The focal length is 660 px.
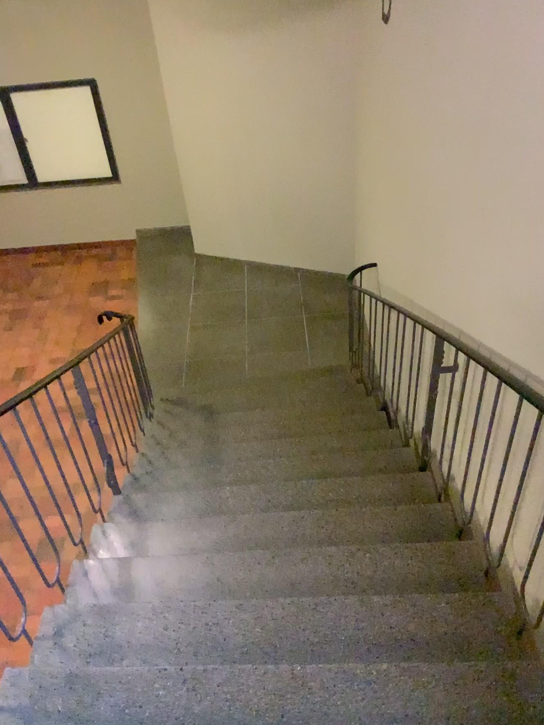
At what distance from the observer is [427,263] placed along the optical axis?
3.43 meters

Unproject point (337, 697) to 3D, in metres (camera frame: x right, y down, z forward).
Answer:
(0.19, 0.95, 1.88)

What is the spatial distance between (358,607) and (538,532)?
2.19 ft

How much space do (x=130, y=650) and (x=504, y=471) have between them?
1.40m

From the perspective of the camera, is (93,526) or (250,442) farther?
(250,442)

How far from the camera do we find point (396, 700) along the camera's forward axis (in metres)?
1.87

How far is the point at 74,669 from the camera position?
2076 mm

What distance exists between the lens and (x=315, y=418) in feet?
14.4

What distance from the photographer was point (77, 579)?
258 cm

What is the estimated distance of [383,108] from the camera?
436cm

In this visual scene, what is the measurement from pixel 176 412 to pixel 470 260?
2.72 metres

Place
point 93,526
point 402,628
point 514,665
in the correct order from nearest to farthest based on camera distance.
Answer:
point 514,665, point 402,628, point 93,526

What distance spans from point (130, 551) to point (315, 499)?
91 centimetres

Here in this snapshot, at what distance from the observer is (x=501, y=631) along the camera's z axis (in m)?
2.08

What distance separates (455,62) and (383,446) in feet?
6.72

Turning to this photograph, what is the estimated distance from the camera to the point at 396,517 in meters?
2.92

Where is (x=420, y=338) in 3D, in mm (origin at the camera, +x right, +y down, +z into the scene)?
(801, -132, 3531)

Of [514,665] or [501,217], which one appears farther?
[501,217]

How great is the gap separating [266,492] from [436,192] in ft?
5.57

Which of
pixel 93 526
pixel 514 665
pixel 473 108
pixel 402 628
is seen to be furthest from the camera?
pixel 93 526

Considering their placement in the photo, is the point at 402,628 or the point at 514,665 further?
the point at 402,628

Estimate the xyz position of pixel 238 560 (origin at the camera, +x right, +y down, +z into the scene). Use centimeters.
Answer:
(-13, 80, 266)

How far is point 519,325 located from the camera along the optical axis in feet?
7.10
